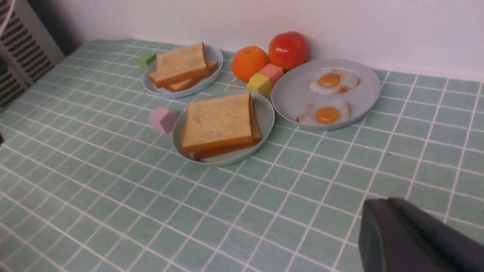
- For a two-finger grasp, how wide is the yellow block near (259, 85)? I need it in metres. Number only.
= 0.046
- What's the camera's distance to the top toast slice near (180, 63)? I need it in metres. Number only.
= 0.727
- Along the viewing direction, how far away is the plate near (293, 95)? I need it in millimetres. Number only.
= 635
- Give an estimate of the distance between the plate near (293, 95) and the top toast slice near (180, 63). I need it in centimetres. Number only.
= 25.8
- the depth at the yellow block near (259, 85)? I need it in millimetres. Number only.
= 631
